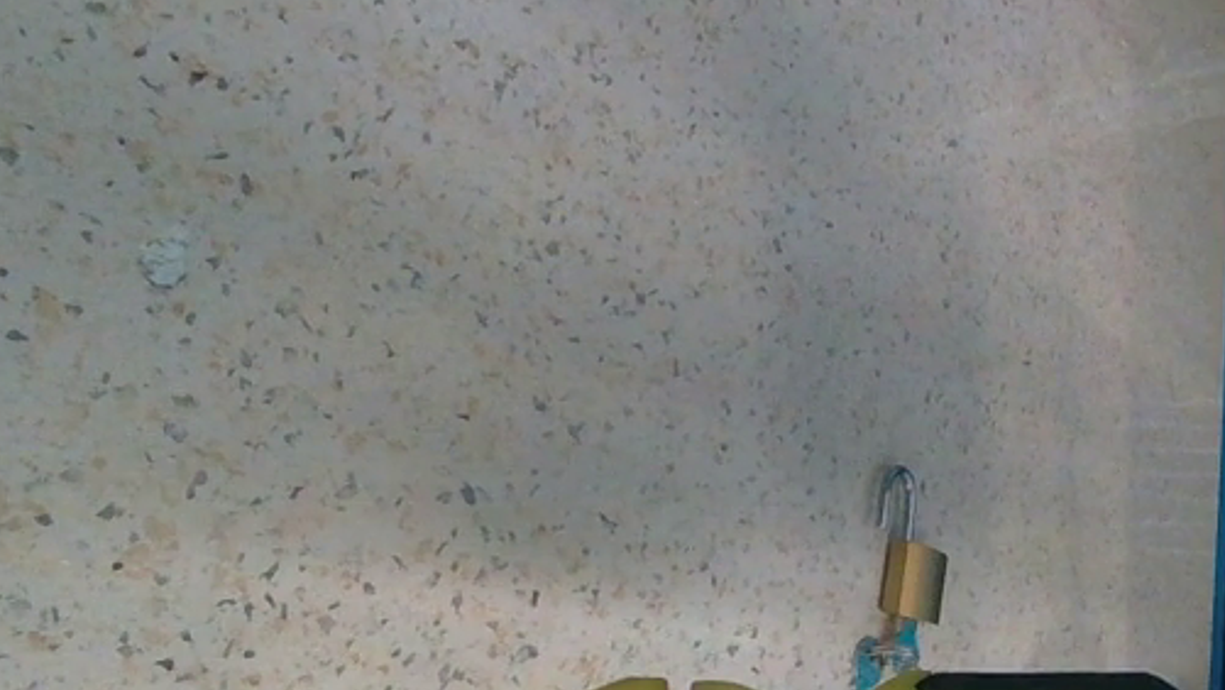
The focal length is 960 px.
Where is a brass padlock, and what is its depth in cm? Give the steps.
Location: (913, 568)
Endpoints: (912, 471), (912, 617)
Size in pixels = 617 - 471 = 146 px
Actual size ≈ 4.8 cm
Distance from the camera = focal length · actual size / size in pixels = 960 · 4.8 / 146 = 31.6 cm
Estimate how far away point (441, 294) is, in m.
0.193
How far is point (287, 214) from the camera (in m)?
0.170
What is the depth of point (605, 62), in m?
0.227
